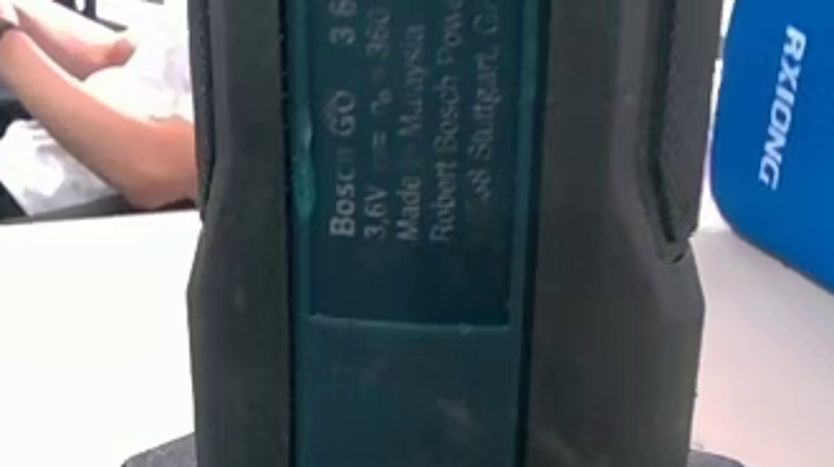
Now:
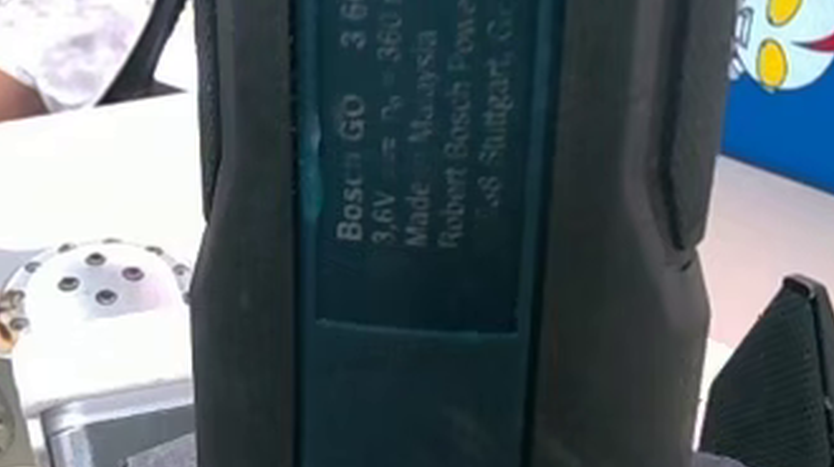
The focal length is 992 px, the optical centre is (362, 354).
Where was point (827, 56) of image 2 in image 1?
out of view
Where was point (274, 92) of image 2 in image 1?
on the gripper
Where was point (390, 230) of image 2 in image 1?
moved
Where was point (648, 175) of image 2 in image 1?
on the gripper
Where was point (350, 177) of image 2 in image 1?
moved
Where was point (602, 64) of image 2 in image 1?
on the gripper
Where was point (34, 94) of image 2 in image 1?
hidden
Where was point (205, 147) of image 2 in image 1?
on the gripper
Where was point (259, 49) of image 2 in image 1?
on the gripper
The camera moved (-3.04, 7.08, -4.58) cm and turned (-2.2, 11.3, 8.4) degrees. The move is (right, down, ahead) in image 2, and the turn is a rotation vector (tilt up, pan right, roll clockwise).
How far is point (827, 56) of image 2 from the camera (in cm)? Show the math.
Match in image 1: out of view, so can't triangulate
Depth ≈ 54.3 cm
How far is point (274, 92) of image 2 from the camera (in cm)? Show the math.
Match in image 1: it moves with the camera, so can't triangulate
Depth ≈ 6.1 cm
